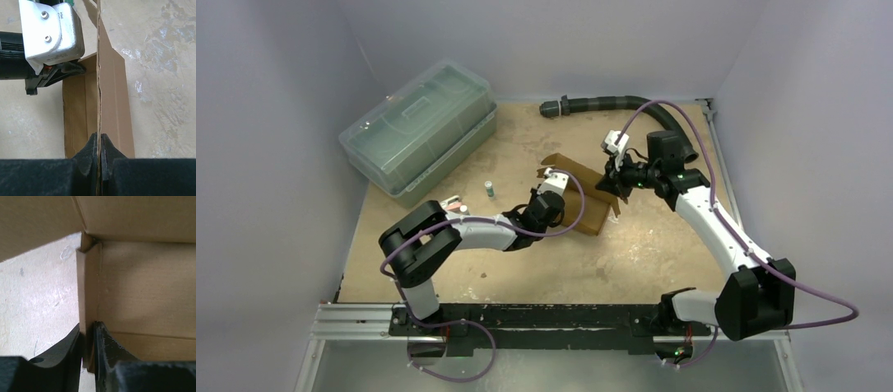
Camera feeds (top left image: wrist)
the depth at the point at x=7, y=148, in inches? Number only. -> 13.0
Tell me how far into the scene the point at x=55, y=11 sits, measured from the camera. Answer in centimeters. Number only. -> 14.2
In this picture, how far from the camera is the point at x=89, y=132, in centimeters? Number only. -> 30.9
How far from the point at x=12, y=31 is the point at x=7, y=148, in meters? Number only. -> 0.254
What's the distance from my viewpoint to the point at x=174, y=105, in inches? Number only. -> 12.9
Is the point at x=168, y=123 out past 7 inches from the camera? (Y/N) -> Y
